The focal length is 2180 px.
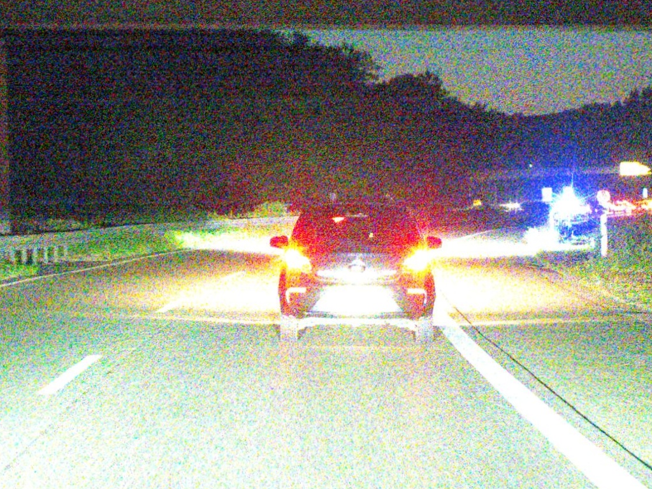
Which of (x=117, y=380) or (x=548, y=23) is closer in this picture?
(x=117, y=380)

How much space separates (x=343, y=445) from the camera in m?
13.4

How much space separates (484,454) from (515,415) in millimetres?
2357

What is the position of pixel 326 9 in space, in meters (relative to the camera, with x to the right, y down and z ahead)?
(0.01, -5.14, 48.05)

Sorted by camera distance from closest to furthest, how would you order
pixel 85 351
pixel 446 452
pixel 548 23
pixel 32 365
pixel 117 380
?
pixel 446 452
pixel 117 380
pixel 32 365
pixel 85 351
pixel 548 23

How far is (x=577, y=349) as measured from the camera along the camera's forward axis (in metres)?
21.7

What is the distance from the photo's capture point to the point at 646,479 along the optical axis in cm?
1197

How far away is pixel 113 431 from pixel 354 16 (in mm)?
35054

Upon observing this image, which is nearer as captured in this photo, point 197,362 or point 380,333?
point 197,362

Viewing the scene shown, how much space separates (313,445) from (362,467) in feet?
3.40

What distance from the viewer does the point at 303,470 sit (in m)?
12.2

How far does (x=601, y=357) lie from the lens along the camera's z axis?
20.9 meters

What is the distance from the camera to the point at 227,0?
47.0 meters

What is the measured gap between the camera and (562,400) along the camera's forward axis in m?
16.5

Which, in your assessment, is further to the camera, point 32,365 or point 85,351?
point 85,351

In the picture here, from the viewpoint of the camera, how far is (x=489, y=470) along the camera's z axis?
40.3 ft

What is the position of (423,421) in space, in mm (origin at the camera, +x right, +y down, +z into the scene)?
(665, 1197, 14921)

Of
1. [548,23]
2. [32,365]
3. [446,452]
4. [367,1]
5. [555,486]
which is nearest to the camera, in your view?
[555,486]

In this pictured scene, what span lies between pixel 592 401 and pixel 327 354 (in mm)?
4644

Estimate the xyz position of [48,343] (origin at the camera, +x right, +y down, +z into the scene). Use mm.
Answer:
(-2804, 992, 22059)

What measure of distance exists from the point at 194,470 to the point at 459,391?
5359mm

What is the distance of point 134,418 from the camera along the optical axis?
587 inches

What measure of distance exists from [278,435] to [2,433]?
1761 mm
